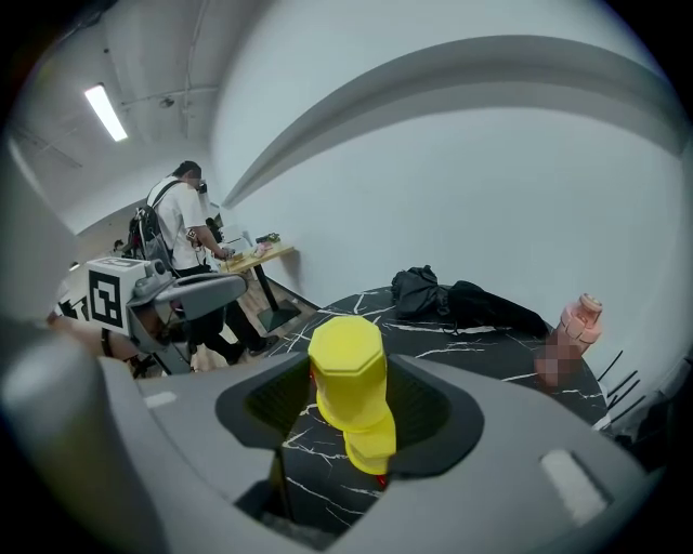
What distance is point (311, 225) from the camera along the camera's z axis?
113.4cm

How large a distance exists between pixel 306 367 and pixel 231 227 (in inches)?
119.38

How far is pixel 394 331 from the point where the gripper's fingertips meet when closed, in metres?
0.32

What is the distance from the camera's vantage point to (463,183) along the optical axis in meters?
0.44

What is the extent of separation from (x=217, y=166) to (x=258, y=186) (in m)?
1.71

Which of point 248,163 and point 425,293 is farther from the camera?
point 248,163

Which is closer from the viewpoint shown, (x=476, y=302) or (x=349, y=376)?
(x=349, y=376)

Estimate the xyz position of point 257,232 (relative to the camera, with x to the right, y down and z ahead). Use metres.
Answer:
(-1.277, -0.594, 2.066)

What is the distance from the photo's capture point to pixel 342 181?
0.79 meters

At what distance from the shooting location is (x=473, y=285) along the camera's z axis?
463mm

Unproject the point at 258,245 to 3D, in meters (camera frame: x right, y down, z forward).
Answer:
(-0.743, -0.243, 1.230)

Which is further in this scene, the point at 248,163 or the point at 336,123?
the point at 248,163

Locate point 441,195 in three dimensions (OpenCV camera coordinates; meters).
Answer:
(0.339, -0.291, 0.516)

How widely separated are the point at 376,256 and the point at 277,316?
126.7 cm

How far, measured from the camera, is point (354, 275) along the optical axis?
103.9 centimetres

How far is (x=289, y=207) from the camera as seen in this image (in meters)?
1.24

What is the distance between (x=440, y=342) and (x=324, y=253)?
3.192ft

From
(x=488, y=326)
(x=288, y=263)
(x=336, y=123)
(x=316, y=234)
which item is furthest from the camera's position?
(x=288, y=263)

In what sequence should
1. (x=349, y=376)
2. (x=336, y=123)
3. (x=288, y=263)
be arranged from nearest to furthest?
(x=349, y=376)
(x=336, y=123)
(x=288, y=263)

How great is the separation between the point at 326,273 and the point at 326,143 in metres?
0.88

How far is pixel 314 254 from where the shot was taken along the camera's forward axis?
4.132 ft

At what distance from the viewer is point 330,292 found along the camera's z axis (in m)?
1.33

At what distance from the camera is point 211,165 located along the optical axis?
7.977ft

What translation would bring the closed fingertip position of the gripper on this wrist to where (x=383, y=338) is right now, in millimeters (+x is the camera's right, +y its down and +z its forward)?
(92, 101, 267)

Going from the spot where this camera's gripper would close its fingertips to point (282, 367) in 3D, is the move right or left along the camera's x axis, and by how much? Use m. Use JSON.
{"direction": "left", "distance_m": 0.029}

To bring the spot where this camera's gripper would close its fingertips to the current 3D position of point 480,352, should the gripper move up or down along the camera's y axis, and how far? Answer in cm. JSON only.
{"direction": "down", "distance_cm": 11.6}

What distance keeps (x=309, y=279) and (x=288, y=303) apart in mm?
521
